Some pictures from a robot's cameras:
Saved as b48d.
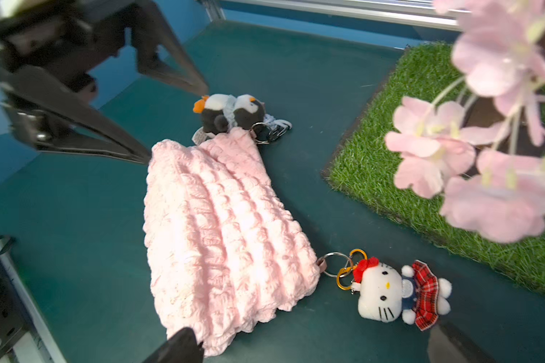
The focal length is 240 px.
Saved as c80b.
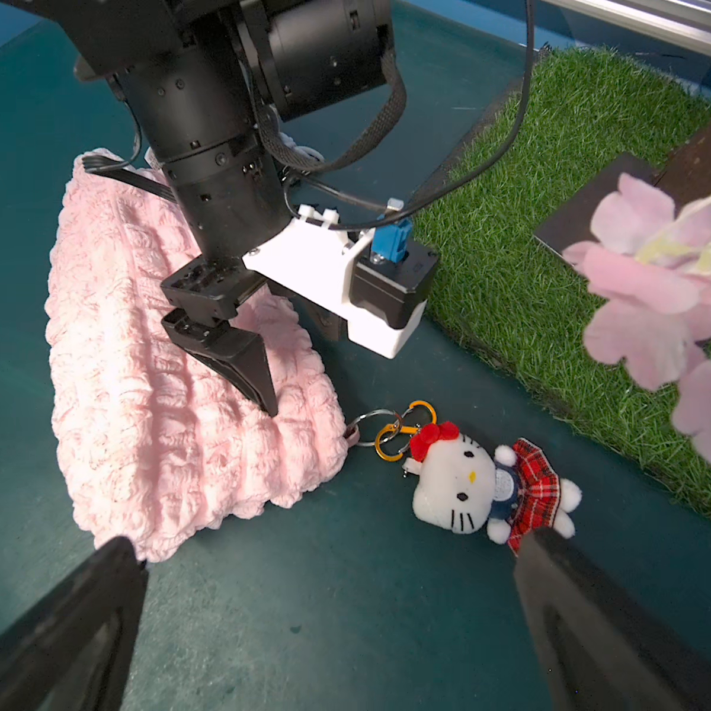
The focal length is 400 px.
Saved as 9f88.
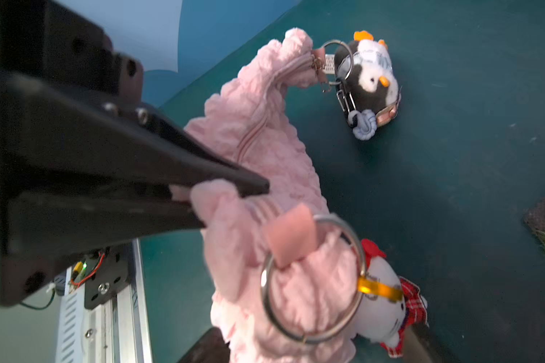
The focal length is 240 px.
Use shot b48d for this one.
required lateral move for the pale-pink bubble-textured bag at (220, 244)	left
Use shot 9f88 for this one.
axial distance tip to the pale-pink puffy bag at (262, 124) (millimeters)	128
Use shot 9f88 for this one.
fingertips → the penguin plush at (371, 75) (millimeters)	264
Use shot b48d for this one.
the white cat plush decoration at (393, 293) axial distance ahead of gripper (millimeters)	132
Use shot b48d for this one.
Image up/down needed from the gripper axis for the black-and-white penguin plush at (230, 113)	up
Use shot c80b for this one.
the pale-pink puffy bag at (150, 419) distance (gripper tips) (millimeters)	175
